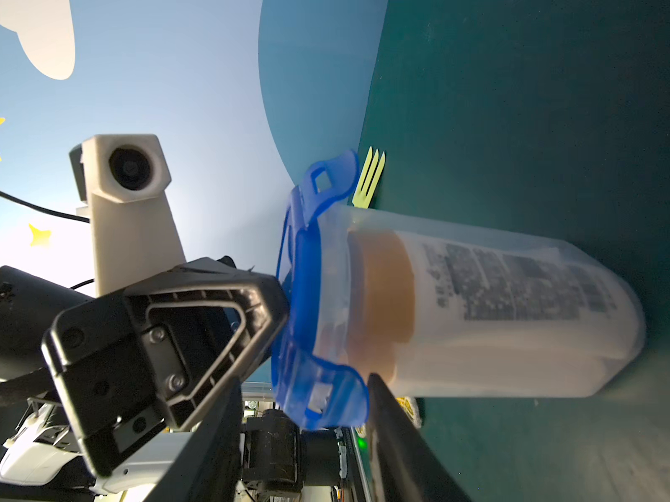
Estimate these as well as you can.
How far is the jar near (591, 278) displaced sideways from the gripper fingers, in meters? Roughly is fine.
right by 0.12 meters
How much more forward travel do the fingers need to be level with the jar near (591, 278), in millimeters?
35 millimeters
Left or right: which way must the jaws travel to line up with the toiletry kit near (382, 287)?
right
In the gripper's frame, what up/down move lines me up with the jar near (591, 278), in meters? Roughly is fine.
up by 0.02 meters
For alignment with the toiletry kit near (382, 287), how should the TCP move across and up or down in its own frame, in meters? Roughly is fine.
right by 0.03 meters / up by 0.03 meters
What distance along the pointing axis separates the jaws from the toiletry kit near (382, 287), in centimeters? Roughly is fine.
2 centimeters
